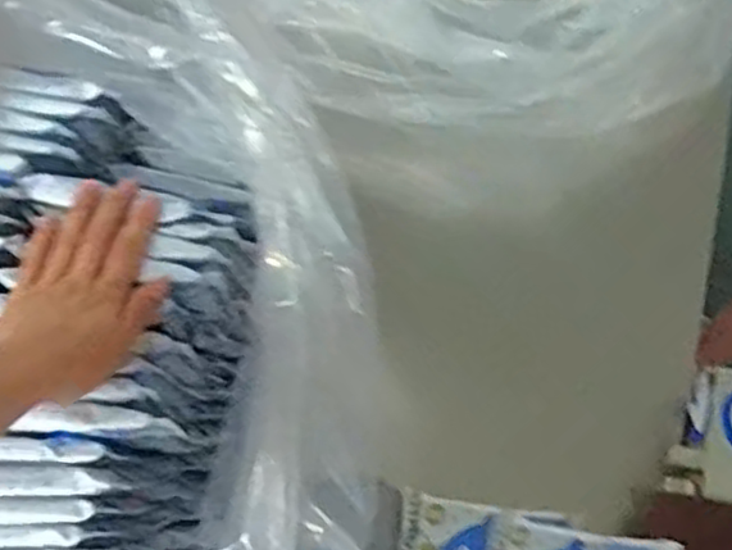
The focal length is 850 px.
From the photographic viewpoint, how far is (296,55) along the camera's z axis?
78.5cm

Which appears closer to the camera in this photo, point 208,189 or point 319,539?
point 319,539

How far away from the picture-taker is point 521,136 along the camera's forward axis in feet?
2.619

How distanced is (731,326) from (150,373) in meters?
0.780

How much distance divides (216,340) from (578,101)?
0.385 metres

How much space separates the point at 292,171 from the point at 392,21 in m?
0.249

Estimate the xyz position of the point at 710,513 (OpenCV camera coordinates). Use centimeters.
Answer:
(24.1, 16.6, 56.0)

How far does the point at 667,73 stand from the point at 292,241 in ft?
1.407

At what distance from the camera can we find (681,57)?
76.2 cm

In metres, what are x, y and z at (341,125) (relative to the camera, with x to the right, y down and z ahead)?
(-0.019, -0.136, 0.812)

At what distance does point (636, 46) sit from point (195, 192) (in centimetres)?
39.3

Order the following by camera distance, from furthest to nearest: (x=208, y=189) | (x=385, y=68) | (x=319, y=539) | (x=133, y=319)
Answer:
(x=385, y=68) > (x=208, y=189) > (x=133, y=319) > (x=319, y=539)

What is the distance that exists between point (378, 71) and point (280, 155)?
297mm

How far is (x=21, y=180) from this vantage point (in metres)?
0.636

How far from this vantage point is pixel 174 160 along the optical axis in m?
0.716

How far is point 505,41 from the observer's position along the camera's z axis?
725 millimetres

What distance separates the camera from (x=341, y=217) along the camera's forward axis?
0.545m

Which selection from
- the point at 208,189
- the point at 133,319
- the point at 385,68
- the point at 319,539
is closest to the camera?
the point at 319,539

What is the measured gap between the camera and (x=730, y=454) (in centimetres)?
57.6

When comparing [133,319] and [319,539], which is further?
[133,319]

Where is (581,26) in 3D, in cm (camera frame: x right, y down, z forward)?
(18.2, -20.8, 72.2)

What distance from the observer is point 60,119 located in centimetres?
67.5

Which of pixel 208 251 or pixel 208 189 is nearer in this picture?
pixel 208 251
